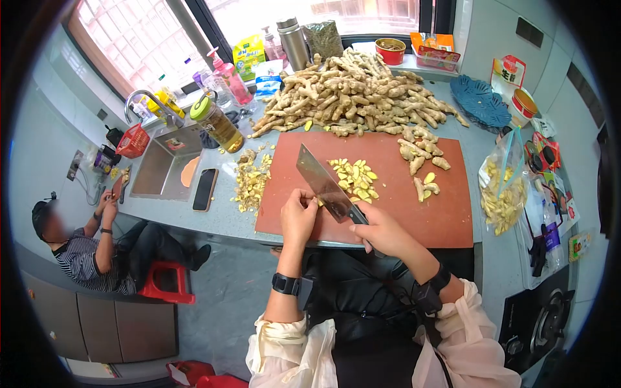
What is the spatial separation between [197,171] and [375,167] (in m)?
0.59

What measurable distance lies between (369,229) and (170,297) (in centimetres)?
164.0

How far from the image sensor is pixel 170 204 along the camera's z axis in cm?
61.5

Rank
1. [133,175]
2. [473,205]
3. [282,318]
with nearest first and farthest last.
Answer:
[282,318]
[473,205]
[133,175]

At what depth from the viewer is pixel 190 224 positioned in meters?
0.55

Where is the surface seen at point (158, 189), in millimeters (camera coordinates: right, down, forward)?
(-925, 2, 933)

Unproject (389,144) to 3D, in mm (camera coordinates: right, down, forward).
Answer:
(205, -118, 485)

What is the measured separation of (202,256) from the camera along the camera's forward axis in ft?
4.42

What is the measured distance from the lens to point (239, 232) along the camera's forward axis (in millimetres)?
498

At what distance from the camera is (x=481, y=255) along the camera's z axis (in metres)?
0.33

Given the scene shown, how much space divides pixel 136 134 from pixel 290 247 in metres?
1.15

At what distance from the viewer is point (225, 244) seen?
1.37 metres

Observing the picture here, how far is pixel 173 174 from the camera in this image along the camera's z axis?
98.4cm

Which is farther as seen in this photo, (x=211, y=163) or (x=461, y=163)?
(x=211, y=163)

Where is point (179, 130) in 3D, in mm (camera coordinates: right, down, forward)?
(-695, -314, 845)

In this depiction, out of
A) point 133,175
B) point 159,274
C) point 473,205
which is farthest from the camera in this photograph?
point 159,274

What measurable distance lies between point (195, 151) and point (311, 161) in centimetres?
90.4

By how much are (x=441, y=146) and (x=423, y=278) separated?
0.34 metres

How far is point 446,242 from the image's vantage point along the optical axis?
35.0 centimetres

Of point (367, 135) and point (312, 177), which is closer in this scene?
point (312, 177)

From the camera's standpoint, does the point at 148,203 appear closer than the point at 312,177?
No

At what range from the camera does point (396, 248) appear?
11.43 inches

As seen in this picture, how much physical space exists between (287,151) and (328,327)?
1.510 ft
